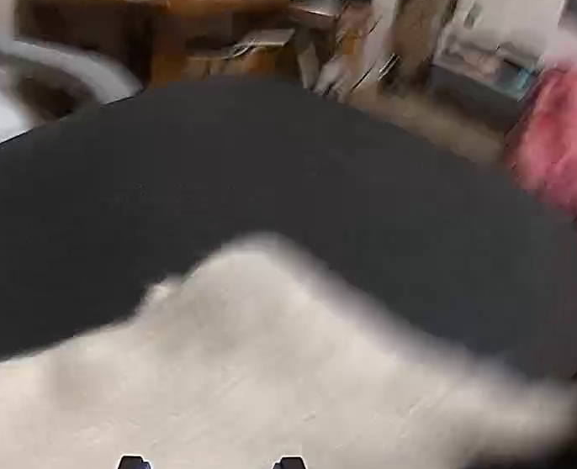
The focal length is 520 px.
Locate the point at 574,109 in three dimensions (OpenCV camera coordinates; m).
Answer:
(0.697, -0.328, 1.105)

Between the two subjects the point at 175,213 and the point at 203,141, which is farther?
the point at 203,141

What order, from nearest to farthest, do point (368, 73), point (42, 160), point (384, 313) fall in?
point (384, 313), point (42, 160), point (368, 73)

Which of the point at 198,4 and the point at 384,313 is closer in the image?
the point at 384,313

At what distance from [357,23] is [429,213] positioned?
59.49 inches

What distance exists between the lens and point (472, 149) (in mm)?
2212

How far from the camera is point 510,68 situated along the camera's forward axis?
2.416 metres

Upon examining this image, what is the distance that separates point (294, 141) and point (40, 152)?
0.840ft

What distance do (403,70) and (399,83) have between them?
0.097 m

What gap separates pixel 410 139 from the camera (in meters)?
0.612

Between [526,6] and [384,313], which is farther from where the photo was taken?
[526,6]

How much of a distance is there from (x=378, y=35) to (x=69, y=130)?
6.633 ft

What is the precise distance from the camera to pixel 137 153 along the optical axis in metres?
0.467

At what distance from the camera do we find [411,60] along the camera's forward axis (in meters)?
2.735

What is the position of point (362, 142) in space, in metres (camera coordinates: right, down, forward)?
(0.083, -0.104, 0.573)

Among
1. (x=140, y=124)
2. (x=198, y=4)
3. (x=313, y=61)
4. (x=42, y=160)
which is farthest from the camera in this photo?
(x=313, y=61)

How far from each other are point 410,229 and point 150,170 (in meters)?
0.230

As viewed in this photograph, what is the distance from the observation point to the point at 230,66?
1.265 metres

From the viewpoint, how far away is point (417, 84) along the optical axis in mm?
2741

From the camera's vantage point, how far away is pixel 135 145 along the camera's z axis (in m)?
0.480

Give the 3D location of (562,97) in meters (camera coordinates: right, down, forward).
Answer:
(0.773, -0.411, 1.285)

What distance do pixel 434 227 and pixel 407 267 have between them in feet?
0.259

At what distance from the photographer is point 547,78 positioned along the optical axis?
177.9cm
